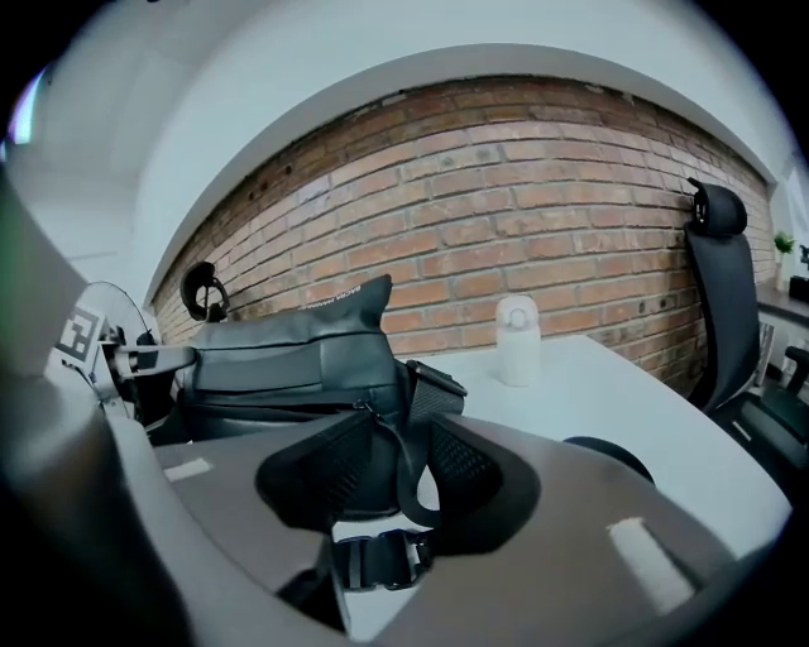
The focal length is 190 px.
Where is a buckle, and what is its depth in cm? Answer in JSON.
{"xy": [434, 375], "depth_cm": 12.2}
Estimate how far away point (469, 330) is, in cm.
42.9
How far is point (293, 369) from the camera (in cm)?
13.4
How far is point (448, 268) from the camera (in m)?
0.411
